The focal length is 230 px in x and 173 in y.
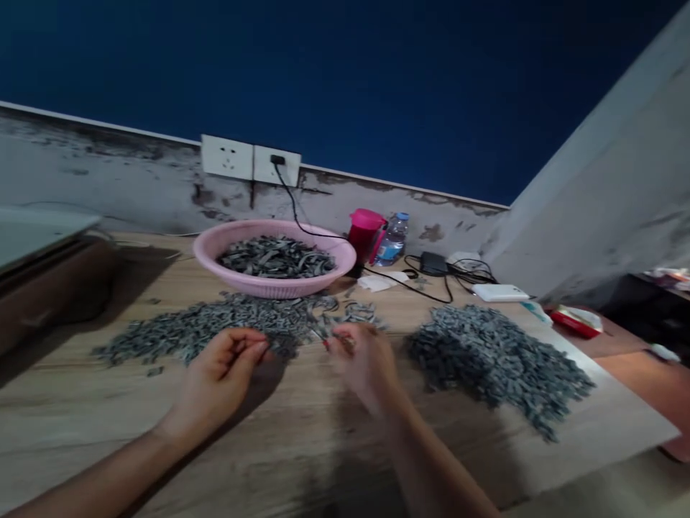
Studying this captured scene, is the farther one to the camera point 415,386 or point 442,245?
point 442,245

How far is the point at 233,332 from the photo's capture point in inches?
9.79

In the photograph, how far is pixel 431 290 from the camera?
56.5 cm

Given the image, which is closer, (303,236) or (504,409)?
(504,409)

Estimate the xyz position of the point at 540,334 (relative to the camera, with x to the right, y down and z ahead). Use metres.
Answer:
(0.444, 0.228, 0.481)

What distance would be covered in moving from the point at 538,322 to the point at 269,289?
0.64 metres

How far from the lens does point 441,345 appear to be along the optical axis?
372 millimetres

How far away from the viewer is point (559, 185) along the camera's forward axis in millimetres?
531

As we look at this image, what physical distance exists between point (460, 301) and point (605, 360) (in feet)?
2.53

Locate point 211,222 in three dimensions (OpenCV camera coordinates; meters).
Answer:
(-0.317, -0.117, 0.570)

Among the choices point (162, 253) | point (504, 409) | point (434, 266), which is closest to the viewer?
point (504, 409)

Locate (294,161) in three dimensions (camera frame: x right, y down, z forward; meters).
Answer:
(-0.102, -0.268, 0.477)

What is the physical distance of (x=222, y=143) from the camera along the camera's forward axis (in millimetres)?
436

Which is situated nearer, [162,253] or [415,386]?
[415,386]

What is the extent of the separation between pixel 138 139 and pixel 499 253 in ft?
2.98

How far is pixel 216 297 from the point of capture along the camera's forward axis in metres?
0.42

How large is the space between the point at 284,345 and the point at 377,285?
0.850 ft

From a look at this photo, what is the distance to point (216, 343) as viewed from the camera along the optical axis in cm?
23.9

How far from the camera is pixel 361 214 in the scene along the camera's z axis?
511 millimetres

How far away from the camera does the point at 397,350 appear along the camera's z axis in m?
0.38

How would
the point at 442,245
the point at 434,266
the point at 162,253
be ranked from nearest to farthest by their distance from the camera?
the point at 162,253, the point at 434,266, the point at 442,245

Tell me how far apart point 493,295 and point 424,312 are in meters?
0.23

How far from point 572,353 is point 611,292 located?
1.69 metres
